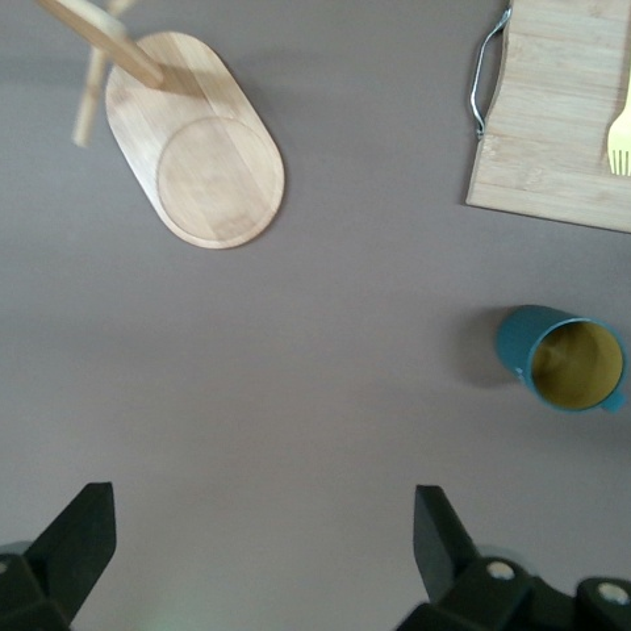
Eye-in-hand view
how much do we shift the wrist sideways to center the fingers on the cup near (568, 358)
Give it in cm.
right by 27.8 centimetres
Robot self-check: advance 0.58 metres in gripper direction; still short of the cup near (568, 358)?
no
